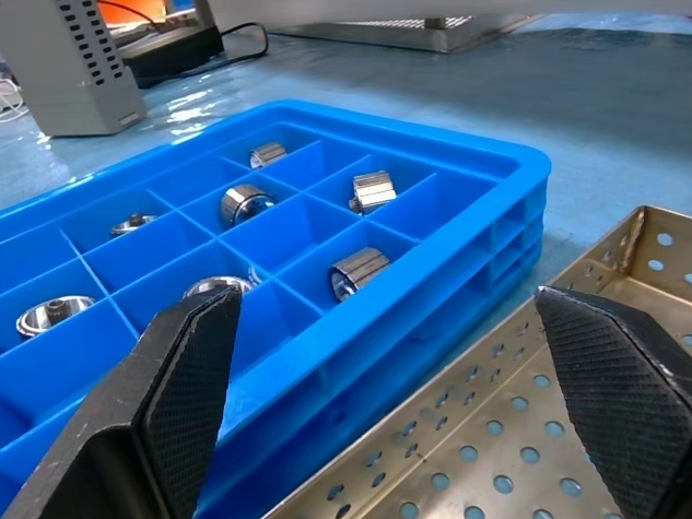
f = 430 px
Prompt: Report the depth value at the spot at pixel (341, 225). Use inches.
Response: 9

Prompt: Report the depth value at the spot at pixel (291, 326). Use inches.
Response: 7

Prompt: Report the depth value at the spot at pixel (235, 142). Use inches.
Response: 12

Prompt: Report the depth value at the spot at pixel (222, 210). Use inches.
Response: 10

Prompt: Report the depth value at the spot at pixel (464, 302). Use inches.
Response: 7

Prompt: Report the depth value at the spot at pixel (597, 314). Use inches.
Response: 3

